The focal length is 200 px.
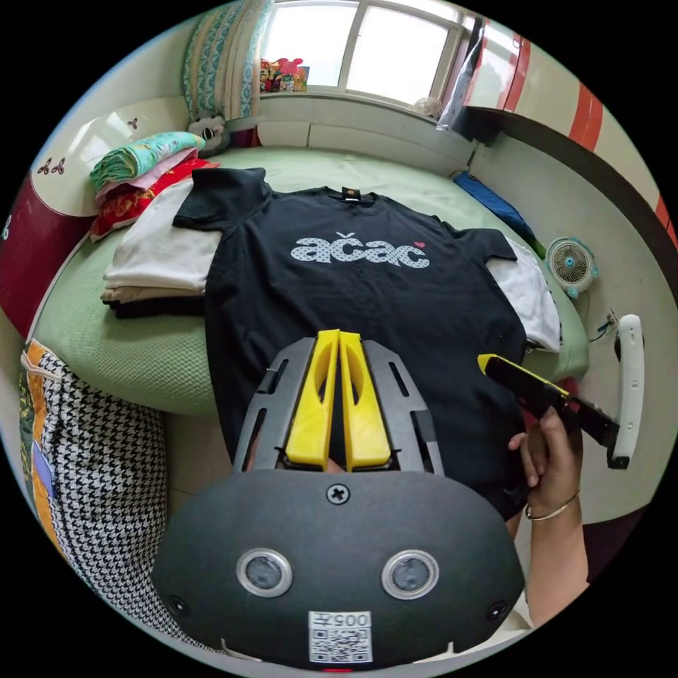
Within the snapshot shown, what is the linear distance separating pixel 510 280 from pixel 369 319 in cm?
37.0

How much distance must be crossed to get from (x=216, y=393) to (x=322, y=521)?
0.250 m

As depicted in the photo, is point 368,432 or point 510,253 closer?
point 368,432

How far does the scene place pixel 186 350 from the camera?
24.6cm

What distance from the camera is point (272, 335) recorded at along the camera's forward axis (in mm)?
267

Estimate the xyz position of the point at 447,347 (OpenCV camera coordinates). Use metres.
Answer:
(0.172, 0.007, 0.297)

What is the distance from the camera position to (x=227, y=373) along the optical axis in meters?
0.238

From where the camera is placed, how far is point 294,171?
626mm

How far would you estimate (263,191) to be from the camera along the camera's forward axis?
1.139 feet

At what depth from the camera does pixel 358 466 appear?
0.204ft

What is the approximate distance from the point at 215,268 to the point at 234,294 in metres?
0.060

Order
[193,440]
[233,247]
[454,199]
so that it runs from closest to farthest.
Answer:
[233,247] → [193,440] → [454,199]

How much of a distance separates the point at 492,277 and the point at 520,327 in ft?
0.470

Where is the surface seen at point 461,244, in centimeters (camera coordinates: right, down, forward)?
(32.7, -27.0, 44.4)

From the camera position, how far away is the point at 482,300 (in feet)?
1.146

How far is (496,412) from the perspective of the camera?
24.6cm

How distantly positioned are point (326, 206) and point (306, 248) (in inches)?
7.52

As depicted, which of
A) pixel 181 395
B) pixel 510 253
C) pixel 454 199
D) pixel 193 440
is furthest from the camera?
pixel 454 199

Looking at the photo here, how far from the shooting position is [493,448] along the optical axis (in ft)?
0.728

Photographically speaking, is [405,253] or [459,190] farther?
[459,190]

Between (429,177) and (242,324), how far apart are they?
1.458 metres

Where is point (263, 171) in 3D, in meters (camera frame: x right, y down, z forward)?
(-0.184, -0.407, 0.346)

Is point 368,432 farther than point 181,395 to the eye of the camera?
No
